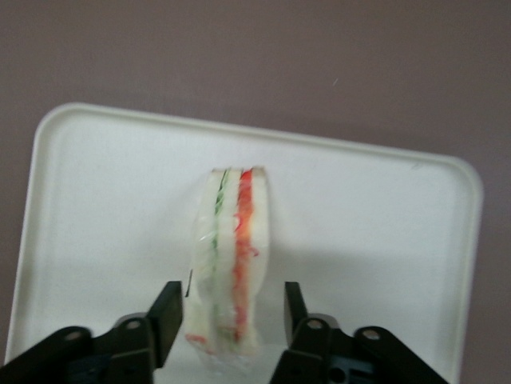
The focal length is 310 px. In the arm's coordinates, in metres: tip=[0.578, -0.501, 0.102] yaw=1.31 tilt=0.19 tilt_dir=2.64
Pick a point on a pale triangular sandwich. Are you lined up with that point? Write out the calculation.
Pale triangular sandwich: pixel (227, 268)
Spot straight below the gripper: (236, 277)
Error right in the image ≈ -0.005 m
Error up in the image ≈ 0.006 m
Image right, in the arm's axes = (cos(yaw), sin(yaw)) = (cos(1.31), sin(1.31)) = (0.258, 0.966)
Image up, in the arm's axes = (-sin(yaw), cos(yaw)) = (-0.966, 0.258)
Move = error right × image right + error up × image up = -0.005 × (0.258, 0.966) + 0.006 × (-0.966, 0.258) = (-0.007, -0.003) m
Target = tip + move = (0.578, -0.501) + (-0.007, -0.003) = (0.571, -0.504) m
Length of the move = √((-0.007)² + (-0.003)²) = 0.008 m
Lined up (within 0.02 m)? 0.008 < 0.02, so yes
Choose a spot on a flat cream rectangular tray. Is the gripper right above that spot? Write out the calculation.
Flat cream rectangular tray: pixel (375, 240)
Spot straight below the gripper: (236, 277)
Error right in the image ≈ 0.120 m
Error up in the image ≈ 0.013 m
Image right, in the arm's axes = (cos(yaw), sin(yaw)) = (cos(1.31), sin(1.31)) = (0.258, 0.966)
Image up, in the arm's axes = (-sin(yaw), cos(yaw)) = (-0.966, 0.258)
Move = error right × image right + error up × image up = 0.120 × (0.258, 0.966) + 0.013 × (-0.966, 0.258) = (0.018, 0.119) m
Target = tip + move = (0.578, -0.501) + (0.018, 0.119) = (0.596, -0.382) m
Length of the move = √(0.018² + 0.119²) = 0.120 m
Lined up (within 0.02 m)? 0.120 ≥ 0.02, so no
